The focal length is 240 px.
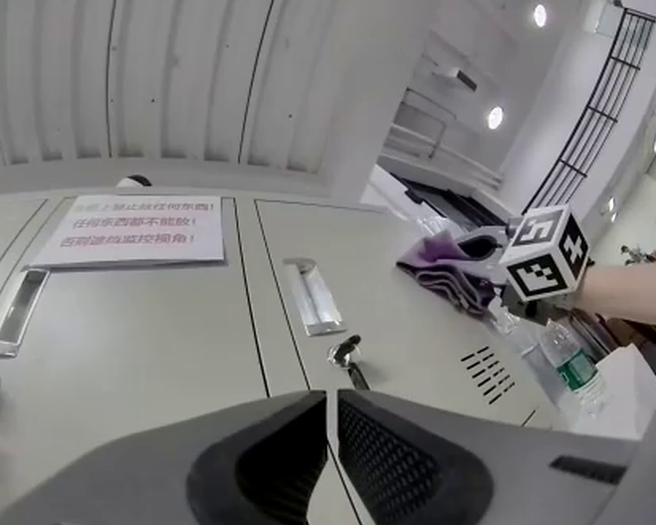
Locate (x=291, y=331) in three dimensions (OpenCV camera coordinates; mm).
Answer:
(-33, 63, 211)

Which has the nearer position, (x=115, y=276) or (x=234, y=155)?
(x=115, y=276)

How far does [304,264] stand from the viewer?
0.287m

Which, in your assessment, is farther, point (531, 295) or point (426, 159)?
point (426, 159)

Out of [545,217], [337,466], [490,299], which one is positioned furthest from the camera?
[490,299]

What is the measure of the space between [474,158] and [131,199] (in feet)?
18.758

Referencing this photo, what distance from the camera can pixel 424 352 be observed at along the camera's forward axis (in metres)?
0.236

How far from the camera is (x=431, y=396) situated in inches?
7.72

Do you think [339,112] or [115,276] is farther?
[339,112]

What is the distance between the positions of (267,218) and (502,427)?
33.7 centimetres

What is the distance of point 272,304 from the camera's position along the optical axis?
22.7 centimetres

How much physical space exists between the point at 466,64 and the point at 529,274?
491.3cm

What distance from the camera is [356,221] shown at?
0.418 m

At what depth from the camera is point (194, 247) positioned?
0.814 feet

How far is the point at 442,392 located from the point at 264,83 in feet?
4.807

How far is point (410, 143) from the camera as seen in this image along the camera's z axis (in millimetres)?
3866

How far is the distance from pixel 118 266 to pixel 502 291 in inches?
17.25

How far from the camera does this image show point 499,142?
4.286 metres

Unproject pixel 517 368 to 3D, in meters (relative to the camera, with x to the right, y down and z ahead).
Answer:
(0.251, 0.140, 0.254)

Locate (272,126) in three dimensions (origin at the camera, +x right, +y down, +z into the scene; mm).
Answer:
(-319, -782, 1263)

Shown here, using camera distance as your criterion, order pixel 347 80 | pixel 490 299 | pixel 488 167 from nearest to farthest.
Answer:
pixel 490 299, pixel 347 80, pixel 488 167

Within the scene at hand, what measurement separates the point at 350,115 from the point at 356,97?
0.319 ft

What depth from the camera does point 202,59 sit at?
2.964ft
